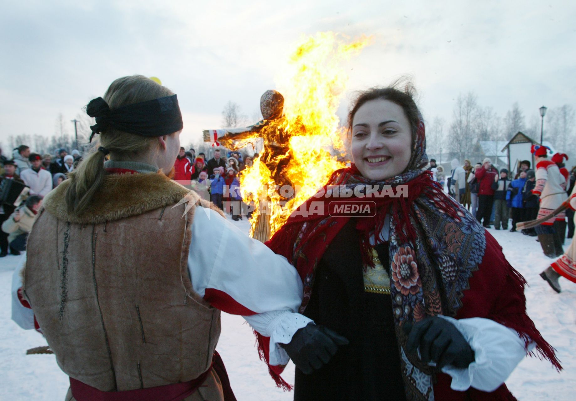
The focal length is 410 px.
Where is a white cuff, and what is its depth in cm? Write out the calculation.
Location: (487, 354)
Edge pixels: (464, 390), (505, 326)
Size in pixels = sqrt((505 - 464)^2 + (390 - 326)^2) = 76 px
Physical size ≈ 17.3 cm
Depth = focal length * physical size / size in pixels = 410 * 17.3 / 76 = 93.3 cm
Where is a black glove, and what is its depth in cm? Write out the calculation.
Location: (439, 343)
Edge pixels: (403, 325), (473, 359)
Size in pixels = sqrt((473 - 403)^2 + (359 - 325)^2) = 78 px
Physical size ≈ 17.6 cm
Depth = focal length * physical size / size in pixels = 410 * 17.6 / 78 = 92.5 cm
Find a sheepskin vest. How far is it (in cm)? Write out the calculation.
Location: (121, 285)
Edge pixels: (105, 178), (147, 387)
Size in pixels = sqrt((147 - 105)^2 + (387 - 178)^2) = 213 px
Physical size ≈ 47.2 cm
Depth = focal length * physical size / size in pixels = 410 * 47.2 / 213 = 90.9 cm
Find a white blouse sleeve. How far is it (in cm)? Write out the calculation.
Location: (245, 279)
Edge pixels: (193, 219), (294, 332)
Size in pixels = sqrt((294 - 193)^2 + (332 - 219)^2) = 152 px
Physical size ≈ 36.1 cm
Depth = focal length * physical size / size in pixels = 410 * 36.1 / 152 = 97.4 cm
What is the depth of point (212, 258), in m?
0.925
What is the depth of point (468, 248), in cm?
106.5
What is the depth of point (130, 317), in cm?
89.1
